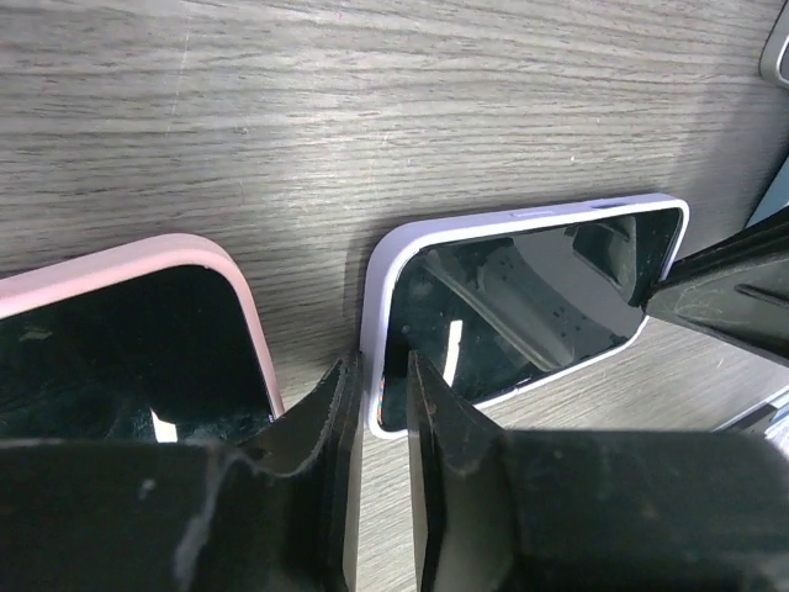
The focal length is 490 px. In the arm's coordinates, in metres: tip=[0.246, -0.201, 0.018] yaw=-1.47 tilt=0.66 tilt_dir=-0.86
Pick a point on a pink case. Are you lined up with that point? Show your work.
Pink case: at (64, 280)
Going straight down, the gripper lands at: (384, 357)
Error right in the image ≈ -0.071 m
Error up in the image ≈ 0.048 m
Image right, in the arm's axes = (cos(yaw), sin(yaw)) = (cos(-1.47), sin(-1.47)) = (0.101, -0.995)
Image up, in the arm's axes = (-sin(yaw), cos(yaw)) = (0.995, 0.101)
Move = error right * image right + error up * image up = -0.071 * (0.101, -0.995) + 0.048 * (0.995, 0.101) = (0.041, 0.075) m
New position = tip + move = (0.246, -0.201) + (0.041, 0.075) = (0.287, -0.126) m
Length of the move = sqrt(0.041^2 + 0.075^2) = 0.085 m
Lined up (within 0.02 m)? 0.085 >= 0.02, so no
